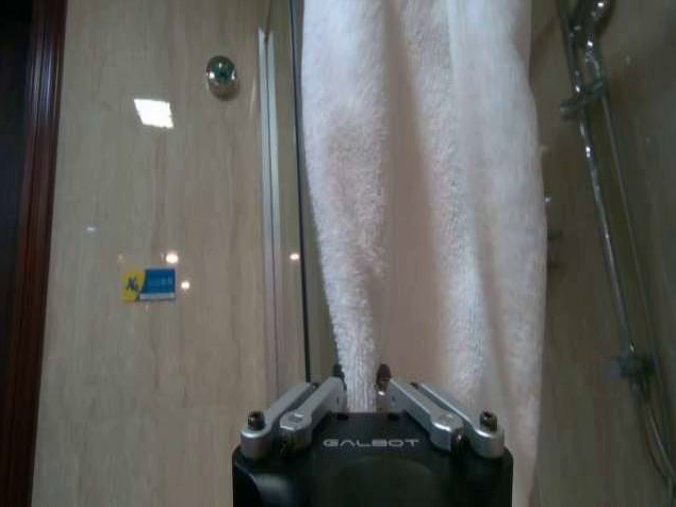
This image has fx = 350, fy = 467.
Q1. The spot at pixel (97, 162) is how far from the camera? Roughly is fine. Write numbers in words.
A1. Eighty-nine centimetres

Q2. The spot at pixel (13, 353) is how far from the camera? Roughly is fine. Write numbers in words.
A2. Seventy-four centimetres

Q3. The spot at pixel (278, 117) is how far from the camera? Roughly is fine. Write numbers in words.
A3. One hundred one centimetres

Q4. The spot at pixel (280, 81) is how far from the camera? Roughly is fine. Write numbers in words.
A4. One hundred three centimetres

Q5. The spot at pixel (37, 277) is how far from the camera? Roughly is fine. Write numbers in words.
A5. Seventy-nine centimetres

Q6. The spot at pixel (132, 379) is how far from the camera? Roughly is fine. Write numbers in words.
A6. Eighty-one centimetres

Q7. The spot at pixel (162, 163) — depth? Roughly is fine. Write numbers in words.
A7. Ninety-three centimetres

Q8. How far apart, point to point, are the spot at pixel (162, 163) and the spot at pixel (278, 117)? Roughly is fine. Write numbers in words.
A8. Thirty-three centimetres

